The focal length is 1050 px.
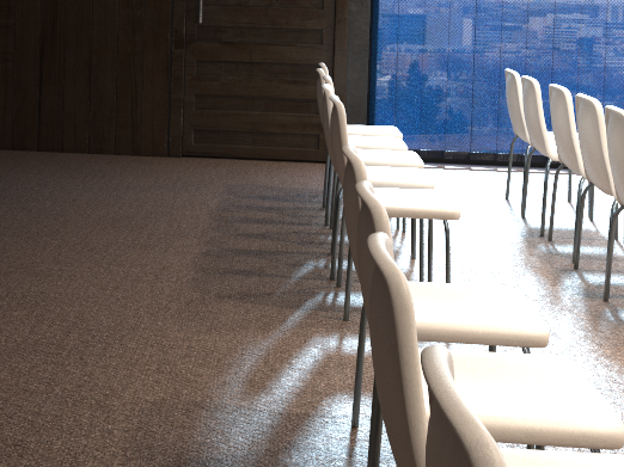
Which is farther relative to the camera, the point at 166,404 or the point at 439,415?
the point at 166,404

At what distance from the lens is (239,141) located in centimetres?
850

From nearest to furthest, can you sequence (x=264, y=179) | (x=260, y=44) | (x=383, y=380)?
(x=383, y=380)
(x=264, y=179)
(x=260, y=44)

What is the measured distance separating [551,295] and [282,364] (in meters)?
1.65

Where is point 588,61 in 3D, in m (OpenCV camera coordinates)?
(2.21, -1.38, 8.55)

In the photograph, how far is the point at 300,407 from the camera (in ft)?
11.6

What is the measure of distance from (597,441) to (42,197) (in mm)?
4938

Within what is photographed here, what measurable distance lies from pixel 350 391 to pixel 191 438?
26.6 inches

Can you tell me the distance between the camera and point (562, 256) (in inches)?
229

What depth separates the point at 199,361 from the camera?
3.90 meters

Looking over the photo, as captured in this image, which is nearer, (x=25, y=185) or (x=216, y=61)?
(x=25, y=185)

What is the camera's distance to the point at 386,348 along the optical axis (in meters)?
1.77

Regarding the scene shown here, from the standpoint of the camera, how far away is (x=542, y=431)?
89.7 inches

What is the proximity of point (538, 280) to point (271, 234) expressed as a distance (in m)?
1.46

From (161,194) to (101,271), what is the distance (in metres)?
1.99

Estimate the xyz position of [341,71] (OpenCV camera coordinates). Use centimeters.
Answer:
(24, -128, 833)

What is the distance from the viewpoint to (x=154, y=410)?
3441 mm

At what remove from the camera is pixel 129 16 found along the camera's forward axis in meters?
8.21

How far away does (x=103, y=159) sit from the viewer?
8.22 meters

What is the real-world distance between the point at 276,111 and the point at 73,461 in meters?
5.64

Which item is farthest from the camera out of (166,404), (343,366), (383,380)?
(343,366)

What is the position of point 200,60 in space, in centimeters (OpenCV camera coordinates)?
(-89, -138, 836)

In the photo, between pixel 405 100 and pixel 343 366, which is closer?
pixel 343 366
